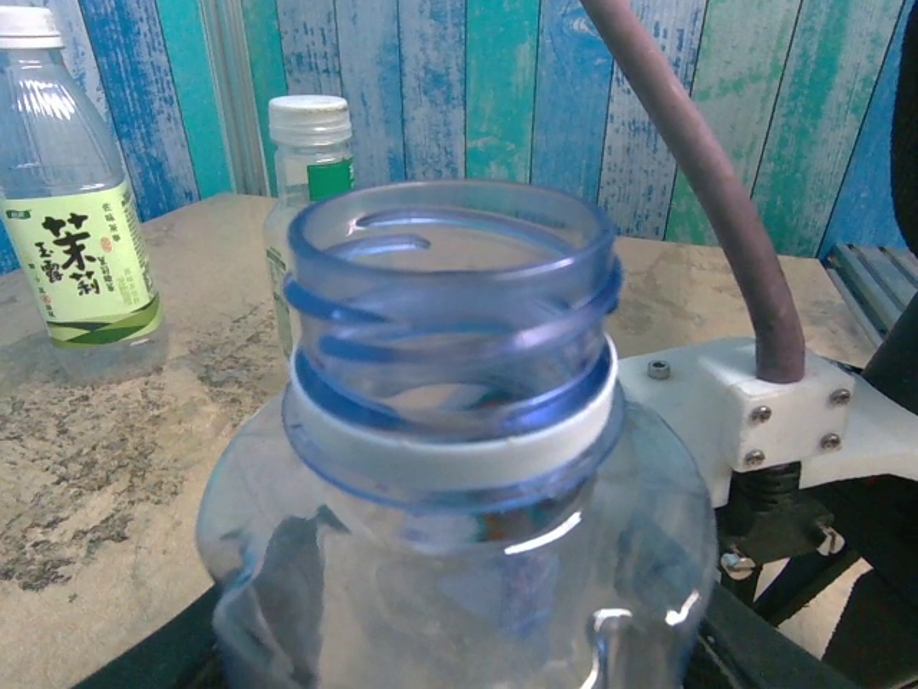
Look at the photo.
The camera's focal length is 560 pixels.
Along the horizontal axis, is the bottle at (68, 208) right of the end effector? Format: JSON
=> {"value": false}
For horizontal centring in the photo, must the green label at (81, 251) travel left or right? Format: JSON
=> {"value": "right"}
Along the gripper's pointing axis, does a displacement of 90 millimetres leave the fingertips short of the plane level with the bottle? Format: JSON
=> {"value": true}
